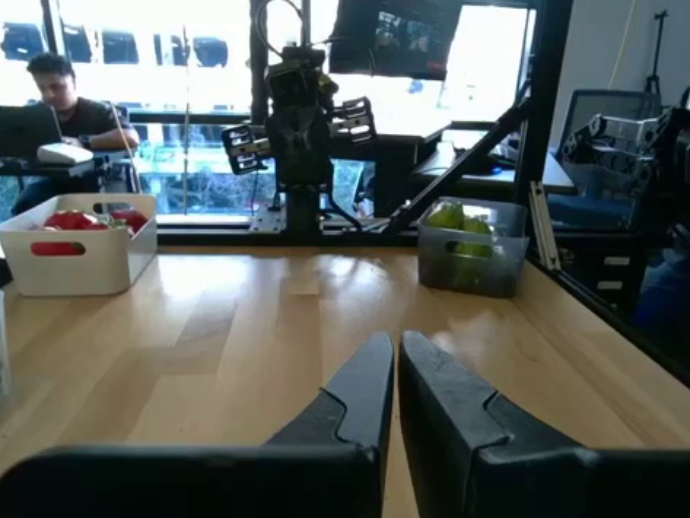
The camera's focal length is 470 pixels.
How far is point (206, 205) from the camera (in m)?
3.458
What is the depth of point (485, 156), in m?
0.757
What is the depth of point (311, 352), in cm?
46.4
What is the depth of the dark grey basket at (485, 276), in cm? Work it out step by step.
Physical span: about 13.0 cm
Edges: (419, 241), (524, 252)
Span in the image = sqrt((524 - 419)^2 + (252 - 241)^2) = 106 px
Depth = focal length * physical span / span in the image = 470 * 13.0 / 106 = 57.6 cm
